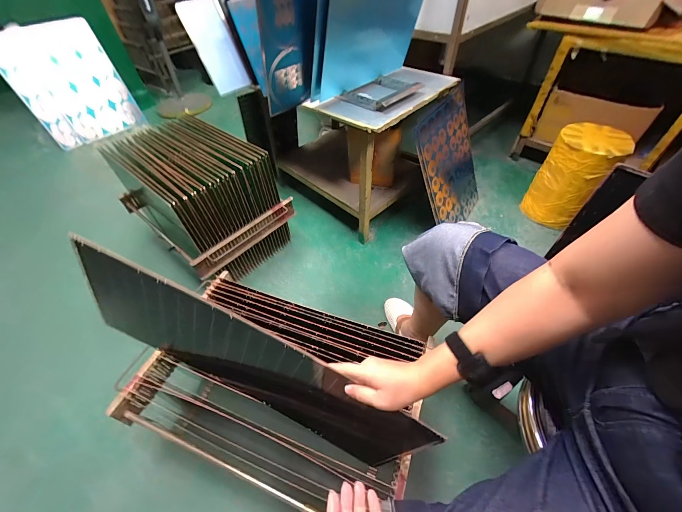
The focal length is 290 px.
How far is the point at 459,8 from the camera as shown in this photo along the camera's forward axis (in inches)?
40.87

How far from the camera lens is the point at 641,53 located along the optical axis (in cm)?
122.3

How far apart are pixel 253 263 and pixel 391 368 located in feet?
2.65

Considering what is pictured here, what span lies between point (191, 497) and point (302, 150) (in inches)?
48.22

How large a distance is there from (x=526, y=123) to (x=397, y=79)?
0.90 meters

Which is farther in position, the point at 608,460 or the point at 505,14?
the point at 505,14

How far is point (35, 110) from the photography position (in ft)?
5.20

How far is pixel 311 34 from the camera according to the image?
647mm

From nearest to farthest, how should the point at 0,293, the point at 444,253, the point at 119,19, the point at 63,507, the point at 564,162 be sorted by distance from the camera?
the point at 444,253
the point at 63,507
the point at 564,162
the point at 0,293
the point at 119,19

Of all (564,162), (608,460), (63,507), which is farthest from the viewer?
(564,162)

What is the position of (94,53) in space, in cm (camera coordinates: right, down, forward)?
(-133.5, -109.9, 159.1)

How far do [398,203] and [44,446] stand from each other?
129.5 centimetres

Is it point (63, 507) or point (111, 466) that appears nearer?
point (63, 507)

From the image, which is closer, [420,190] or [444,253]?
[444,253]

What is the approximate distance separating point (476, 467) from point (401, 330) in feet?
1.18

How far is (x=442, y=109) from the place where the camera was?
1012 millimetres

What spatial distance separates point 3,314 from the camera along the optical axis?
1020 mm

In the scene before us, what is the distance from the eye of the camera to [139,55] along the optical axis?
1.90 meters

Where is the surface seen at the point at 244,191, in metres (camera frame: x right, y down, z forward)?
(-0.291, -0.195, 0.884)

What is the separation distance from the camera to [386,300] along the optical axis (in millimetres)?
970

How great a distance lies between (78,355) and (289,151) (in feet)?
3.38

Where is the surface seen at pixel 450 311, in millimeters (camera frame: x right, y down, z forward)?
(209, 104, 556)

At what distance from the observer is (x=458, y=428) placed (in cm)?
76.2
